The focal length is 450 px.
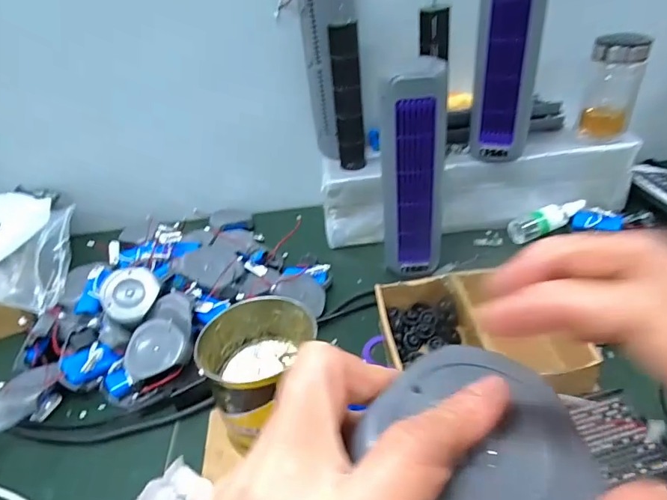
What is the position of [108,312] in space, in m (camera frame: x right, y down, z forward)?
(-0.285, 0.079, 0.567)

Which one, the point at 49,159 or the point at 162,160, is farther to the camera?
the point at 162,160

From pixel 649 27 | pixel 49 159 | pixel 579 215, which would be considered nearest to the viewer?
pixel 579 215

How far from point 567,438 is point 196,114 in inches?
57.68

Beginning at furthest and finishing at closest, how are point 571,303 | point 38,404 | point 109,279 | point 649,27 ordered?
point 649,27 > point 109,279 > point 38,404 > point 571,303

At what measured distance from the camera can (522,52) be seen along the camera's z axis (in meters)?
0.605

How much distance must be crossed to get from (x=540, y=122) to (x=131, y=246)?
73.8cm

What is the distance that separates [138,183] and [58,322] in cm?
81.5

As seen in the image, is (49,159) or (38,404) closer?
(38,404)

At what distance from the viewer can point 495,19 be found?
593 millimetres

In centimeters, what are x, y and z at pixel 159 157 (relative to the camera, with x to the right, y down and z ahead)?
(-53.2, -28.1, 136.4)

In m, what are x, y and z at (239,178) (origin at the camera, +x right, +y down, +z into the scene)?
(-0.328, -0.250, 1.570)

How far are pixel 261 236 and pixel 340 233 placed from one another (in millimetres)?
145

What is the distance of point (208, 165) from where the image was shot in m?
1.492

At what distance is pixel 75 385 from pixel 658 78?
60.58 inches

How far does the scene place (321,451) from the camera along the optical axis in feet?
0.451

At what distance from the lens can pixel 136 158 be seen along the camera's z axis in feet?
4.286

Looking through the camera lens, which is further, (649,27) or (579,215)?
(649,27)

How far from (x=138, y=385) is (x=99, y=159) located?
2.913 ft

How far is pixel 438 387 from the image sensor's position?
167mm

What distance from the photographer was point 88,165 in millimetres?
1190

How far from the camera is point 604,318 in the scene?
11.7 cm

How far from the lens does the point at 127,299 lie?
578 millimetres
